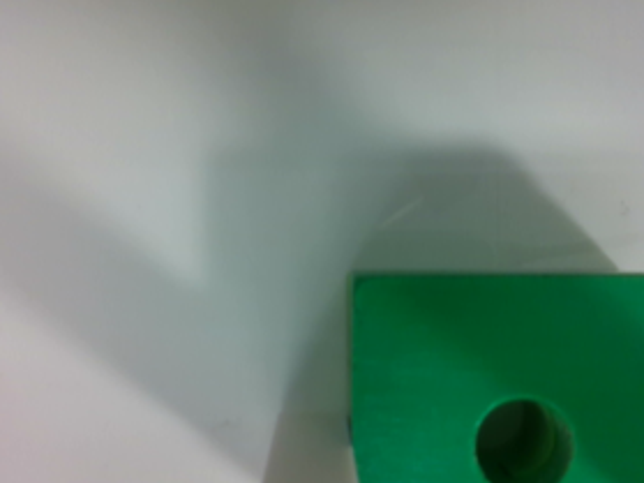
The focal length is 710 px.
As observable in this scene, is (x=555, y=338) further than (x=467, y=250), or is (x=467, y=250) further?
(x=467, y=250)

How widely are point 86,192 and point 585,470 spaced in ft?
0.36

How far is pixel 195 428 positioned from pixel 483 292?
2.82 inches

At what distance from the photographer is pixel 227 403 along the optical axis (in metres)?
0.15

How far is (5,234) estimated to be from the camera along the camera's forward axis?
152mm

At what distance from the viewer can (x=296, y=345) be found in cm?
15.1

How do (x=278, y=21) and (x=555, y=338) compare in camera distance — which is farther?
(x=278, y=21)

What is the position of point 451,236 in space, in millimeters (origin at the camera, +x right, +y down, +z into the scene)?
(28, -1, 151)

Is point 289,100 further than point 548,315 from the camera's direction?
Yes

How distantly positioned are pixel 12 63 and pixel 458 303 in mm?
106

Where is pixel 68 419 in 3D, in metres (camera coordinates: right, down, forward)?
(-0.054, 0.038, 0.151)

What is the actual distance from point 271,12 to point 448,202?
0.181ft

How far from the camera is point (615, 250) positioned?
0.15 metres

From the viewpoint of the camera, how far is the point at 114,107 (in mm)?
152

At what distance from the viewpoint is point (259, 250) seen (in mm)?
151

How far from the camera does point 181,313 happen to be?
15.1 centimetres

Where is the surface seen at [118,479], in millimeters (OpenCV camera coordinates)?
(-43, 50, 151)

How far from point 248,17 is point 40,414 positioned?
0.311ft

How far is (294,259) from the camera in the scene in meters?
0.15

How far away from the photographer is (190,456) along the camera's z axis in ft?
0.50
